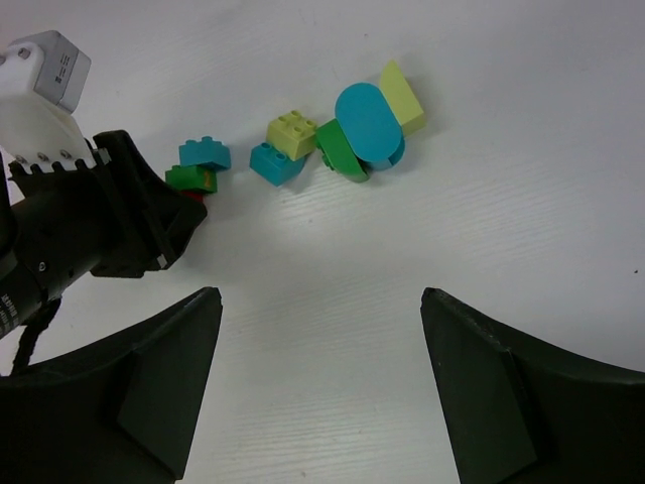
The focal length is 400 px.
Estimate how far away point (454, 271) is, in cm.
30.1
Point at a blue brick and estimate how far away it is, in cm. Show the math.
Position in the image: (269, 163)
Edges: (251, 156), (298, 174)
Apparent span = √((298 - 251)² + (174 - 156)²) = 50 px
Real span ≈ 4.1 cm
Depth = focal length · real span / apparent span = 400 · 4.1 / 50 = 32.8 cm
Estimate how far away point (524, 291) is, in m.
0.286
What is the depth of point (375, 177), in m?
0.321
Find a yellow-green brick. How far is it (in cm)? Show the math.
Position in the image: (406, 108)
Edges: (385, 67), (417, 129)
Apparent span = √((417 - 385)² + (129 - 67)²) = 70 px
Real span ≈ 5.1 cm
Depth = focal length · real span / apparent span = 400 · 5.1 / 70 = 29.1 cm
